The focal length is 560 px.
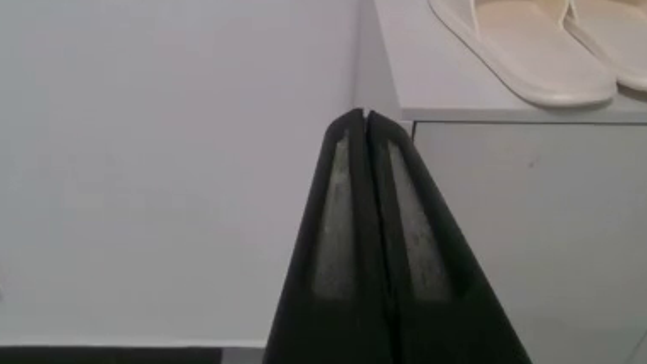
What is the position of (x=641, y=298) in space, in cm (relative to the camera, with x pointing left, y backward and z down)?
(-22.1, -39.0, 8.1)

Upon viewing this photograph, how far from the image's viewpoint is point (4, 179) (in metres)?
0.58

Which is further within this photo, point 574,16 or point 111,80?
point 111,80

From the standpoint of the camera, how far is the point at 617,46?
1.003 feet

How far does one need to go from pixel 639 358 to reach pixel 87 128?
53.0cm

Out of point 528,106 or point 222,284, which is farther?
point 222,284

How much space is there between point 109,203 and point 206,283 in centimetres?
16.3

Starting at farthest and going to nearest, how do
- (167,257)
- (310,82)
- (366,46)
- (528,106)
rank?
(167,257) > (310,82) > (366,46) > (528,106)

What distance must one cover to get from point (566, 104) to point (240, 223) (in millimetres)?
428

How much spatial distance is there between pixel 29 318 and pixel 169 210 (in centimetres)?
28.4

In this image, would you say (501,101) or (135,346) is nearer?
(501,101)

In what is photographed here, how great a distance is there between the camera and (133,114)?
0.54 metres

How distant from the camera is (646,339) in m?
0.42

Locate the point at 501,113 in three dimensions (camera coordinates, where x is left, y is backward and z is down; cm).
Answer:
(-8.9, -27.6, -3.5)

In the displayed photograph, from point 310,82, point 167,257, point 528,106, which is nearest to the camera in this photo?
point 528,106

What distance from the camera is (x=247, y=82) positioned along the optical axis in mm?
521

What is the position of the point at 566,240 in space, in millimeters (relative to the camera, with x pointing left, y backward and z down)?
(-149, -344, 36)

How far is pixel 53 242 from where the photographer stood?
64.1cm

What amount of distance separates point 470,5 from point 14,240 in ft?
1.87

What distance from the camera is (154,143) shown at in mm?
559

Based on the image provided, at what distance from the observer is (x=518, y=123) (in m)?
0.28

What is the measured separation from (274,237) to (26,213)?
0.908 ft

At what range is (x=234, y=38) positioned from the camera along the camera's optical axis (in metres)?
0.49
